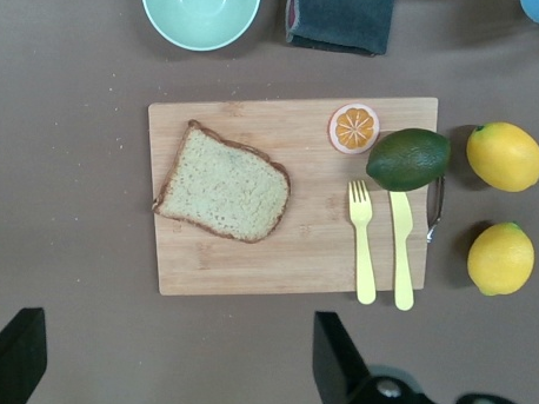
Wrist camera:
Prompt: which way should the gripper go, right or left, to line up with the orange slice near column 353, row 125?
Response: right

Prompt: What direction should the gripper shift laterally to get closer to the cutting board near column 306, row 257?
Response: right

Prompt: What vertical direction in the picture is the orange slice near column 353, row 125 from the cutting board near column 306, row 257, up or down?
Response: up

